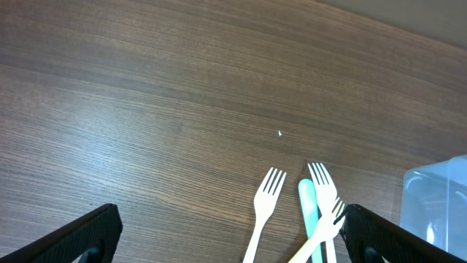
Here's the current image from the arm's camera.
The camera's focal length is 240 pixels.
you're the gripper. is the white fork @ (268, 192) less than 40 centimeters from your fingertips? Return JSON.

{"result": true}

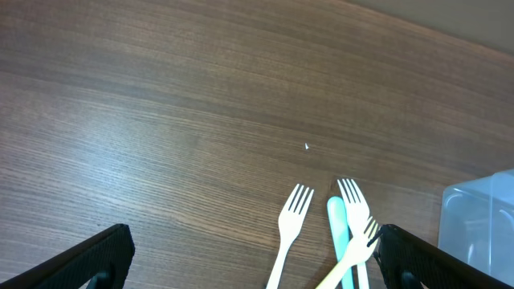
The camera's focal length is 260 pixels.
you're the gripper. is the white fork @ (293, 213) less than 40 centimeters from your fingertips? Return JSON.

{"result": true}

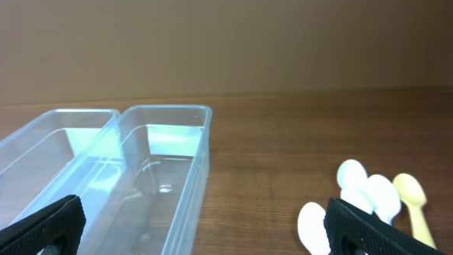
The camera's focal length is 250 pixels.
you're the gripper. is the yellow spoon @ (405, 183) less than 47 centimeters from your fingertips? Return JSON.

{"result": true}

